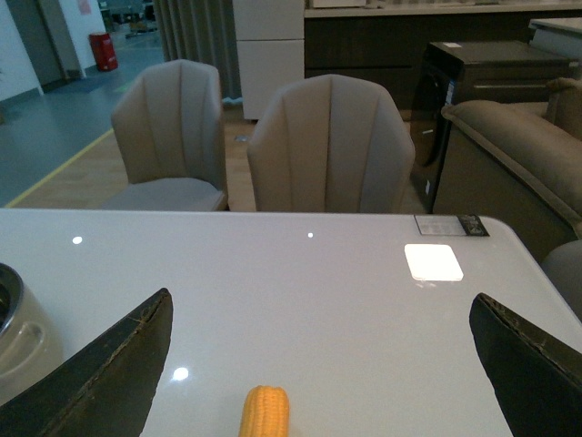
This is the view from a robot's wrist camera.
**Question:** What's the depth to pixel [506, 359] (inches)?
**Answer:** 3.3

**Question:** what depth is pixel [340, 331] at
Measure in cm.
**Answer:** 53.2

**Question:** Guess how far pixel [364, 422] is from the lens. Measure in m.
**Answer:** 0.414

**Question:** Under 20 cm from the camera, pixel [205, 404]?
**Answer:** no

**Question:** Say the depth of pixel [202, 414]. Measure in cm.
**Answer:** 41.7

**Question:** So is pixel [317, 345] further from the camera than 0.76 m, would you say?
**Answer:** no

